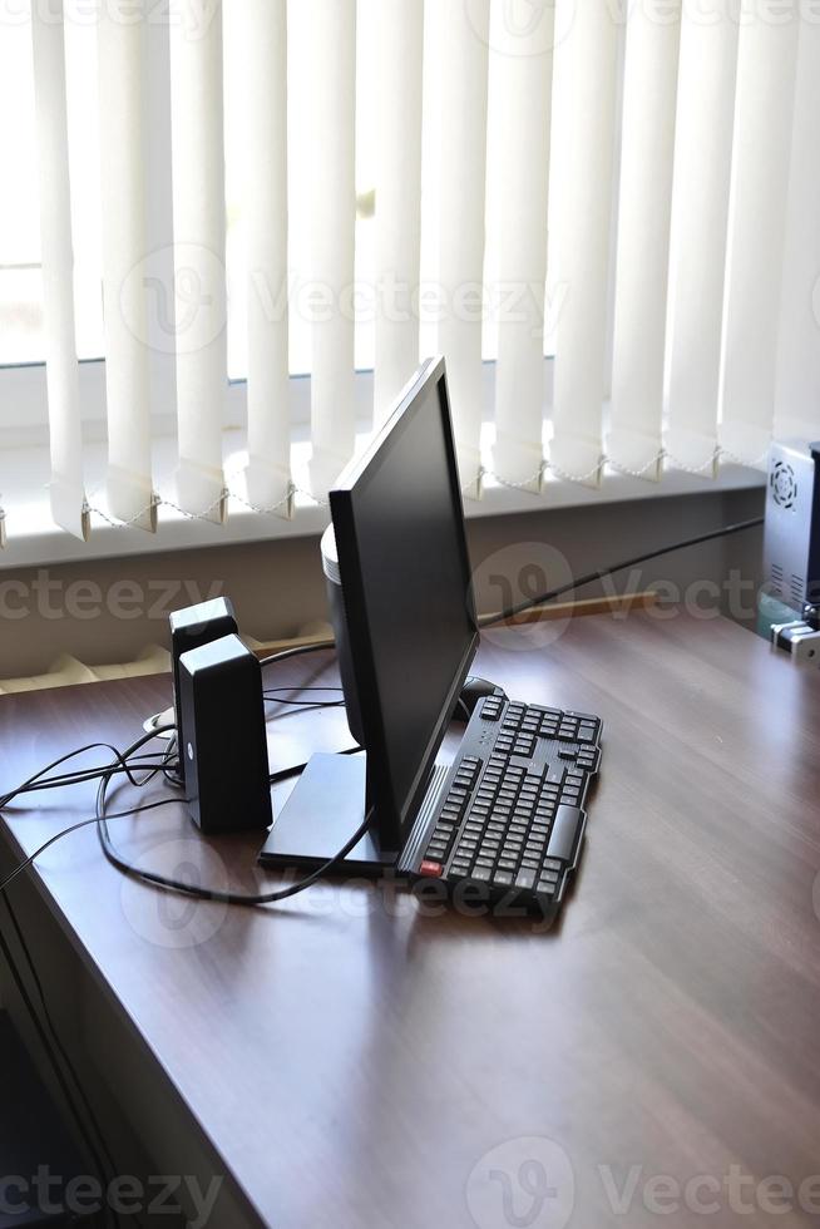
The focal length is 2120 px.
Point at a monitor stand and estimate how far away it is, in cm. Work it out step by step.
Pixel: (326, 819)
Opposite edges: (310, 868), (347, 755)
Size in pixels = √((347 − 310)² + (868 − 755)²) = 119 px
Real size ≈ 24.9 cm
Depth = focal length × real size / size in pixels = 2120 × 24.9 / 119 = 443.6 cm
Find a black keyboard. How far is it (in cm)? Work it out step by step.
Pixel: (513, 805)
Opposite edges: (473, 893), (558, 710)
Size in pixels = √((558 − 473)² + (893 − 710)²) = 202 px
Real size ≈ 42.6 cm
Depth = focal length × real size / size in pixels = 2120 × 42.6 / 202 = 447.1 cm
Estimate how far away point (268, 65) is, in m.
5.180
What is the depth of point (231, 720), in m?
4.412
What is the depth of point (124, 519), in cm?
535.2
